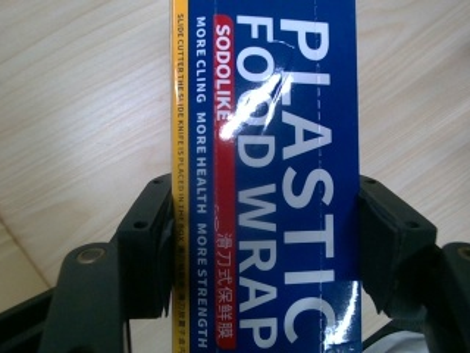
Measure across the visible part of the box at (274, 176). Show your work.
Actual size ≈ 5.2 cm
Edge pixels: (172, 176), (357, 176)
Apparent size = 357 − 172 = 185 px
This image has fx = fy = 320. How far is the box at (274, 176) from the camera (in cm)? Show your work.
Depth = focal length × actual size ÷ apparent size = 320 × 5.2 ÷ 185 = 9.0 cm
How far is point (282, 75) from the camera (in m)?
0.091
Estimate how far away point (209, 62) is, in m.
0.089
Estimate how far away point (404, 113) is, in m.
0.294
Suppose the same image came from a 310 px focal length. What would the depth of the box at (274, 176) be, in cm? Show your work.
Depth = focal length × actual size ÷ apparent size = 310 × 5.2 ÷ 185 = 8.7 cm
